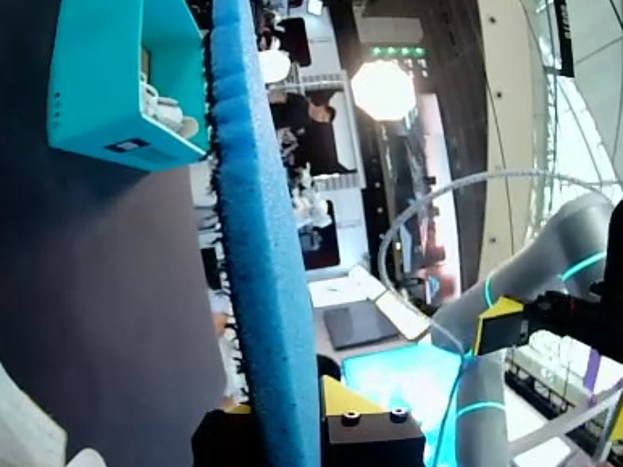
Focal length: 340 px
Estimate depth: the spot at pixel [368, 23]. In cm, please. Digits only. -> 622.3
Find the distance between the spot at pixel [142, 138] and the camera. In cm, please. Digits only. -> 41.2
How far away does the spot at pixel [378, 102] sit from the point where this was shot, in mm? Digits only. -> 4656
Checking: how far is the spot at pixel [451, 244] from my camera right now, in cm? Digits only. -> 642.9
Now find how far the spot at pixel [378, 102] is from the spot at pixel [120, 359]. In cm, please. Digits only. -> 487.9
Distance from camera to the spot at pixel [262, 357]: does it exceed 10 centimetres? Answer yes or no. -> no
